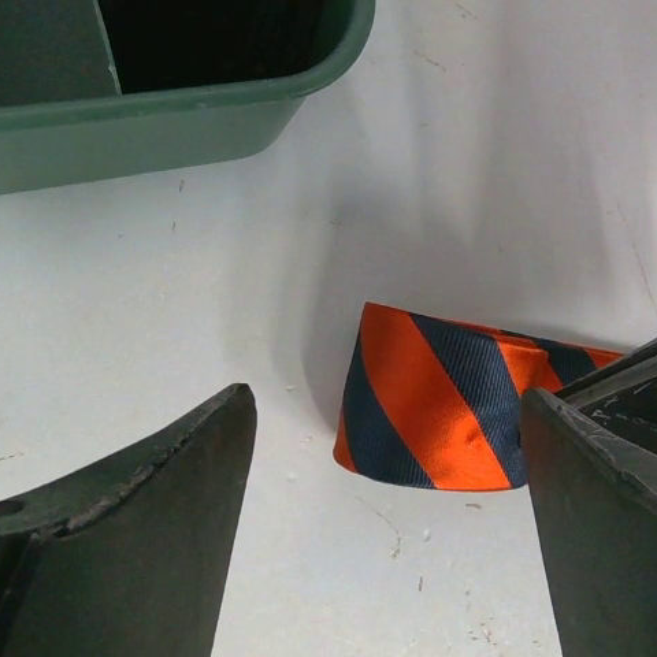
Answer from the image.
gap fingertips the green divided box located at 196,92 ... 84mm
